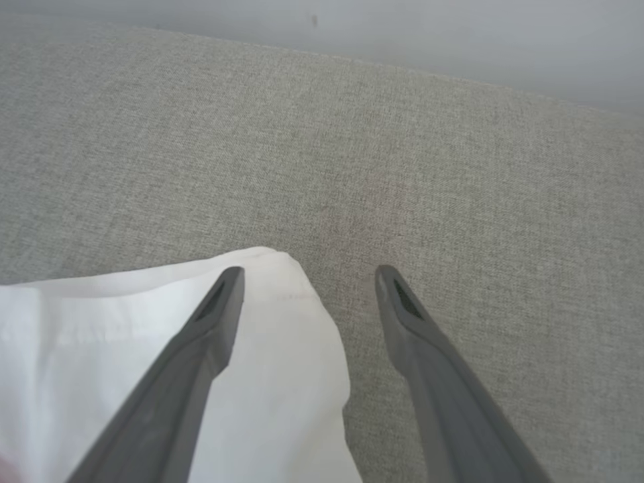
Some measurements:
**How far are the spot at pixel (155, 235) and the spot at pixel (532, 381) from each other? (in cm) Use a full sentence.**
Going straight from the spot at pixel (155, 235) to the spot at pixel (532, 381) covers 15.7 centimeters.

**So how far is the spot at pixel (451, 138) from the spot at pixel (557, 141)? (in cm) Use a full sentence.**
The 3D distance between the spot at pixel (451, 138) and the spot at pixel (557, 141) comes to 5.4 centimeters.

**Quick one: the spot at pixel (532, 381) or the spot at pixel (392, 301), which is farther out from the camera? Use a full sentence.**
Given the spot at pixel (392, 301) and the spot at pixel (532, 381), the farther one from the lens is the spot at pixel (532, 381).

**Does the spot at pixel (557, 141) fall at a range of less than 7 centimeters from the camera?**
no

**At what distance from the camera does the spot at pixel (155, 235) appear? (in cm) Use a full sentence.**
From where the picture was taken, the spot at pixel (155, 235) is about 13.7 centimeters away.

